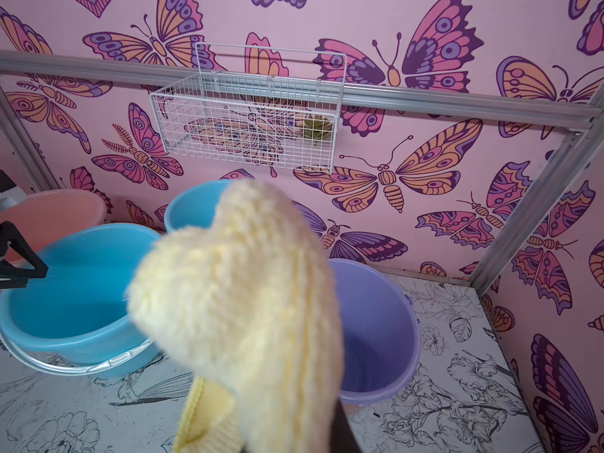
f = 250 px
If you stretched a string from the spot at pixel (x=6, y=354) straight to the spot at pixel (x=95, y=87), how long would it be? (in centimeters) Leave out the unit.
52.4

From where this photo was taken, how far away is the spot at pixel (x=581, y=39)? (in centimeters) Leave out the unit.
38.2

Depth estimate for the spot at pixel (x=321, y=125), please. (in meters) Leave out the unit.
0.443

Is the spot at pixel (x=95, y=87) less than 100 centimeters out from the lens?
Yes

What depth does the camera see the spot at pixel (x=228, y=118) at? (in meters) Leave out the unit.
0.540

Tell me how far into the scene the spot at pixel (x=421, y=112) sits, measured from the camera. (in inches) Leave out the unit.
18.8

